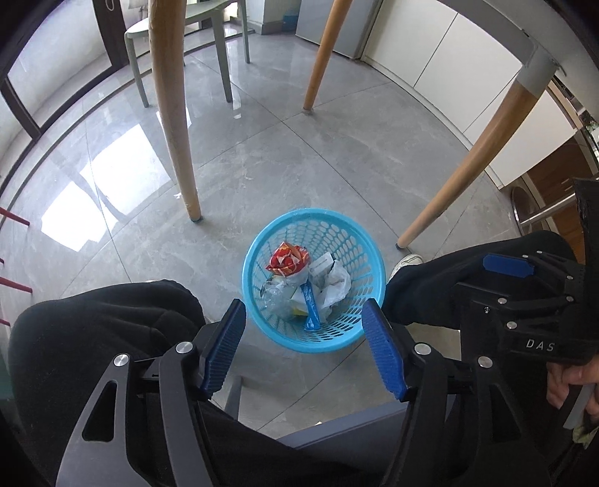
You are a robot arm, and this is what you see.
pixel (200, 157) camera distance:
72.9 cm
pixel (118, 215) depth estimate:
62.0 cm
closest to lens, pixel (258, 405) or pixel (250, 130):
pixel (258, 405)
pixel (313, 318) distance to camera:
49.2 cm
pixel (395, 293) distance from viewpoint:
54.2 cm
